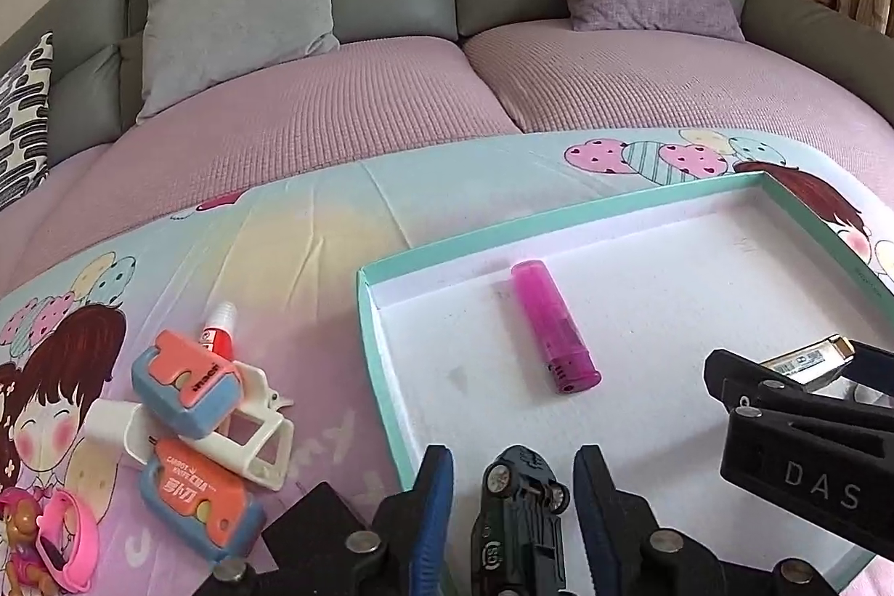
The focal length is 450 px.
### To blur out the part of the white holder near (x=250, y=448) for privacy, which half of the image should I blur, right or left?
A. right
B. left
B

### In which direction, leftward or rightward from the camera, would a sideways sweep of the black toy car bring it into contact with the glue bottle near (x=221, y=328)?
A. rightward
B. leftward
B

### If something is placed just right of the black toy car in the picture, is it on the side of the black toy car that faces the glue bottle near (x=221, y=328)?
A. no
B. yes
A

